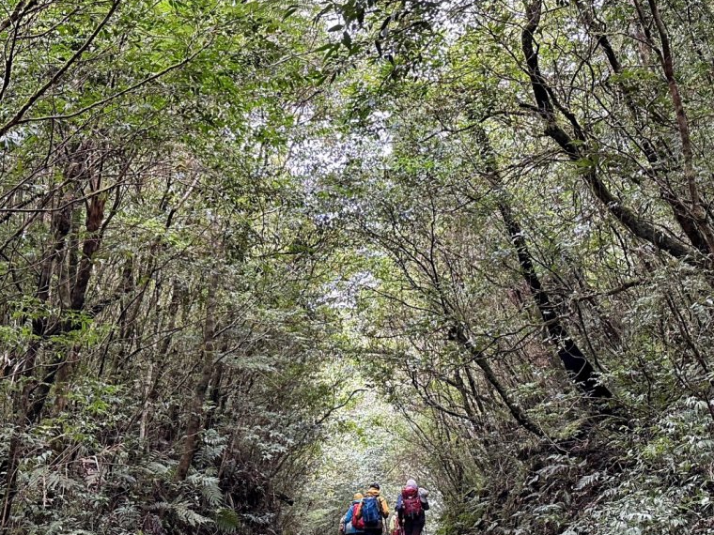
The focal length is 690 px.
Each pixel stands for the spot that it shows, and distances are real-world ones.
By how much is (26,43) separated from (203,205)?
3797 millimetres

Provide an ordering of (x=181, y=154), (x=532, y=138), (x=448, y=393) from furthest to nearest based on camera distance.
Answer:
(x=448, y=393)
(x=532, y=138)
(x=181, y=154)

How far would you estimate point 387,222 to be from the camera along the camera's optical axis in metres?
12.1

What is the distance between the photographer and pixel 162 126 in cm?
661

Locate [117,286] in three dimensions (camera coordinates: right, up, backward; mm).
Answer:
(-3368, -272, -9573)

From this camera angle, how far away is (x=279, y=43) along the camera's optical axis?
825 cm

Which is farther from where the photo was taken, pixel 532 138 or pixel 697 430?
pixel 532 138

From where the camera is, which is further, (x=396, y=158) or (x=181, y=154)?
(x=396, y=158)

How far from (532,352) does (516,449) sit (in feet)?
6.07

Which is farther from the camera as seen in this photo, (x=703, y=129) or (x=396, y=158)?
(x=396, y=158)

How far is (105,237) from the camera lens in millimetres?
7975

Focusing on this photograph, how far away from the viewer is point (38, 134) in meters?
6.11

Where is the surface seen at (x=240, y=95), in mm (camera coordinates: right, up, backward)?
(-1257, 1852, -7326)

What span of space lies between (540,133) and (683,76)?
2.33m

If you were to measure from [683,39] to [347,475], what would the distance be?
24.1 meters

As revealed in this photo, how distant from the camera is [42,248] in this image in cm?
667

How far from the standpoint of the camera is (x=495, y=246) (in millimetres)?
10932

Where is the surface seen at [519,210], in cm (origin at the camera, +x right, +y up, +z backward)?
(235, 83, -1023)

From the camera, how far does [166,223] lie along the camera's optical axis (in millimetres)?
9570

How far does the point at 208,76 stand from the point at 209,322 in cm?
570

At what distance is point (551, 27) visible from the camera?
8.27 metres

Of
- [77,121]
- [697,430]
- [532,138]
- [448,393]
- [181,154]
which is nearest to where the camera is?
[77,121]

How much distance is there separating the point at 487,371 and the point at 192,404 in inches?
198
